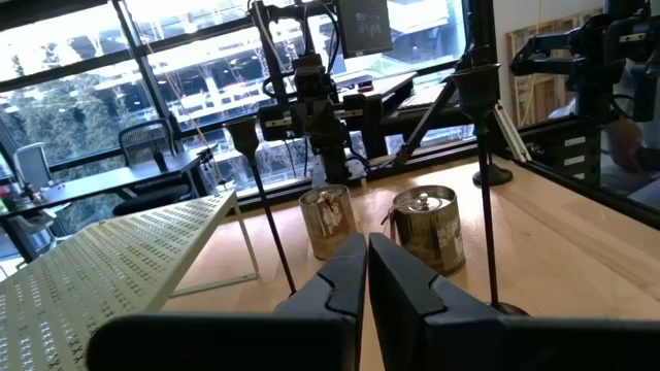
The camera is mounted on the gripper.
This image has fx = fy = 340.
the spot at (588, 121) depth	2.5 ft
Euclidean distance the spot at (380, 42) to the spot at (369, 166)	2.3 ft
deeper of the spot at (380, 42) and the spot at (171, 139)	The spot at (171, 139)
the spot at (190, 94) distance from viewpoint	9.8 ft
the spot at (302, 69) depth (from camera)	2.0 ft
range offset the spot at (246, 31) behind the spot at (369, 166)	6.8 ft
